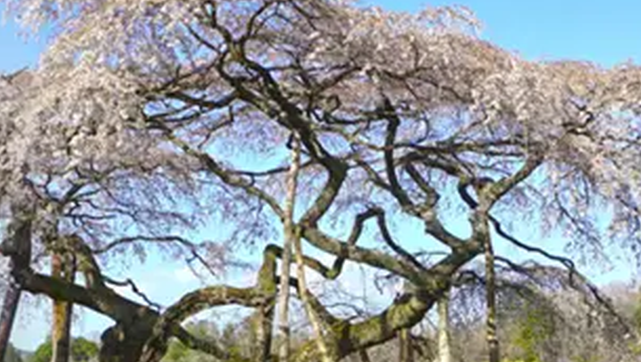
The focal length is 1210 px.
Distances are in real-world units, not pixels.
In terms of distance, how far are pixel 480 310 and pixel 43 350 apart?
117ft

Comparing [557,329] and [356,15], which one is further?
[557,329]

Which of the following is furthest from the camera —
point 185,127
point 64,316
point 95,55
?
point 64,316

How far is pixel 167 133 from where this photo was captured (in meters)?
16.5

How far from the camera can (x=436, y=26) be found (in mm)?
15514

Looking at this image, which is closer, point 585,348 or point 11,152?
point 11,152

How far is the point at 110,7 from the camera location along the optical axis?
14.5 m

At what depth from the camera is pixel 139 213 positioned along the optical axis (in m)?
20.4

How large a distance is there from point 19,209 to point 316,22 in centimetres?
487

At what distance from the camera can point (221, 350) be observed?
64.7ft

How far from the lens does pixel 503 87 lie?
15361mm

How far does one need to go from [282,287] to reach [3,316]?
19.0ft

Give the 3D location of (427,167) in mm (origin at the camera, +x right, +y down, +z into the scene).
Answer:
(1661, -208, 19122)

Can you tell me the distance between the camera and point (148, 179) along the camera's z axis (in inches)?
766

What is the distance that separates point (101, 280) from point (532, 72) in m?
7.61

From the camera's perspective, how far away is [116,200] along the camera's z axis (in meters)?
19.9

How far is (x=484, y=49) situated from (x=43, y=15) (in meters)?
5.73

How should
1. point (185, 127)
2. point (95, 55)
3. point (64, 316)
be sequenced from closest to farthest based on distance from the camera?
point (95, 55)
point (185, 127)
point (64, 316)

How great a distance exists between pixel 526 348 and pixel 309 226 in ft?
35.9

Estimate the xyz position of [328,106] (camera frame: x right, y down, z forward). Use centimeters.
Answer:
(11, -105, 1718)

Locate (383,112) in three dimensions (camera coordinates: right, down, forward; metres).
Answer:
(0.84, -0.92, 16.58)

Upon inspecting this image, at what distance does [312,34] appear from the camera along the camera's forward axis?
1501 centimetres
